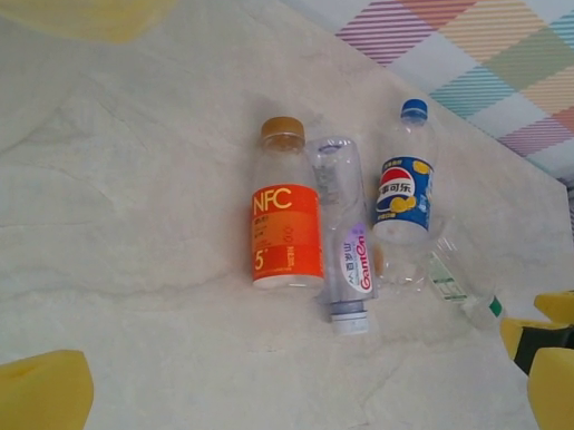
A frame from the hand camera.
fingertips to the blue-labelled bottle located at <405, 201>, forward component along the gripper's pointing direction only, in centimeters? 33.3
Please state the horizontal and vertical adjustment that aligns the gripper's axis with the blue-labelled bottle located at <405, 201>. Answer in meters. right: 0.101 / down: 0.116
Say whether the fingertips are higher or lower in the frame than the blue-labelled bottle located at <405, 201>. lower
